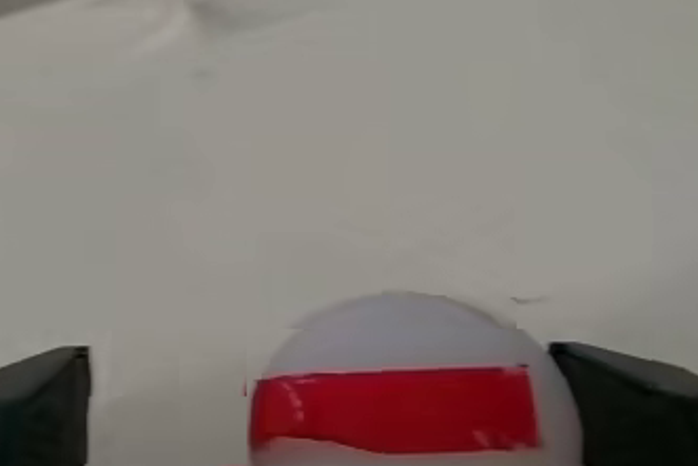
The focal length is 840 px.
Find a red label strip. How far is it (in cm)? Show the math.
Position in the image: (395, 410)
Edges: (251, 416), (533, 408)
Apparent span = √((533 - 251)² + (416 - 408)²) = 282 px
Real span ≈ 2.9 cm
Distance = focal length · real span / apparent span = 840 · 2.9 / 282 = 8.6 cm
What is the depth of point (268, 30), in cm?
18.5
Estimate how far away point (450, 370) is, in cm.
8.7
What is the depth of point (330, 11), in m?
0.188
